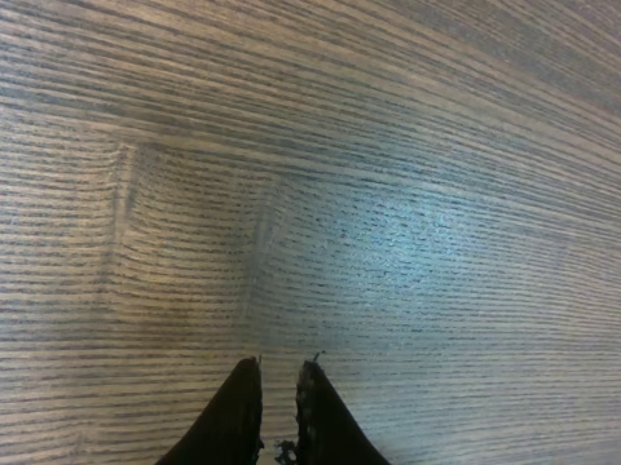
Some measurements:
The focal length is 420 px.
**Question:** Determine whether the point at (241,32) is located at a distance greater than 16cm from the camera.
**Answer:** no

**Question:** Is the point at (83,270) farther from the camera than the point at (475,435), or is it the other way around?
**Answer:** the point at (475,435)

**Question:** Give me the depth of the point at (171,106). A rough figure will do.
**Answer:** about 10cm

